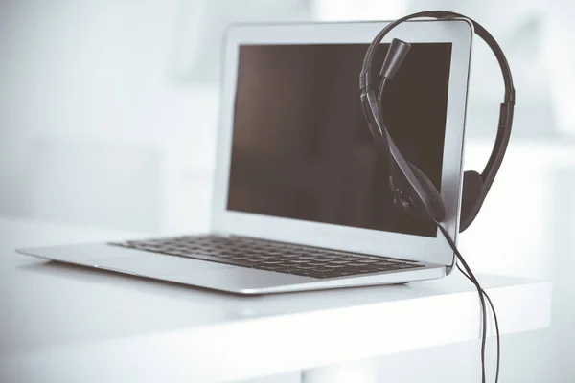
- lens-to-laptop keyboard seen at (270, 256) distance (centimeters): 109.5
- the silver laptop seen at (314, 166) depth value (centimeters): 120.3
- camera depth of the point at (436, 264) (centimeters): 107.0
